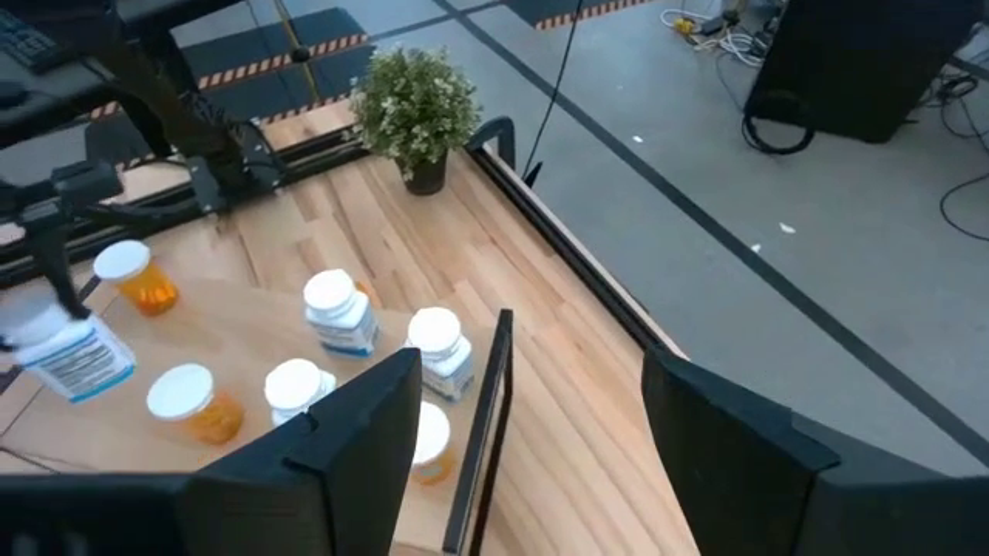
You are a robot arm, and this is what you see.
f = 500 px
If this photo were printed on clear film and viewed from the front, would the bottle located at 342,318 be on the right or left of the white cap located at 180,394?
Right.
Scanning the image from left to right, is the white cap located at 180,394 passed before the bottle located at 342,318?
Yes.
